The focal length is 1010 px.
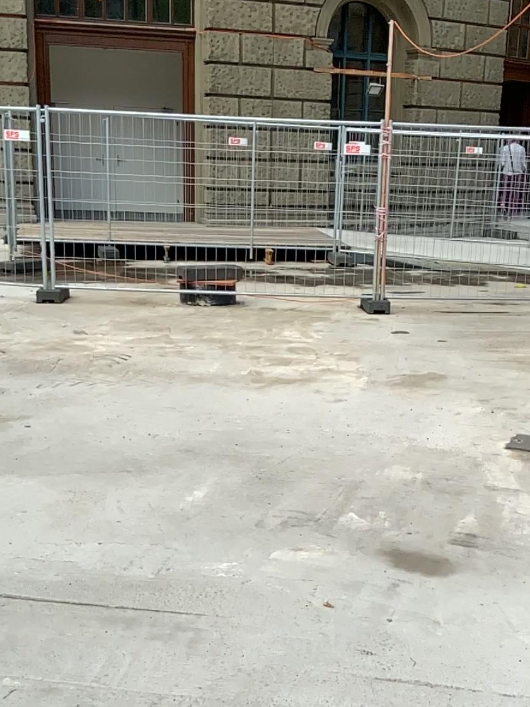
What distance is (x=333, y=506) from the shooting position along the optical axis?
173 inches

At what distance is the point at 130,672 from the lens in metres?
2.90

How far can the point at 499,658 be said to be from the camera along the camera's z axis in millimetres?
3034

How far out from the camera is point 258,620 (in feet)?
10.7

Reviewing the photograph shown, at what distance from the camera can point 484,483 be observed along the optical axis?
15.8 ft

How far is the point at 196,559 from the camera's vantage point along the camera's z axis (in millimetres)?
3770

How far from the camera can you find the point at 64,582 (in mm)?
3522
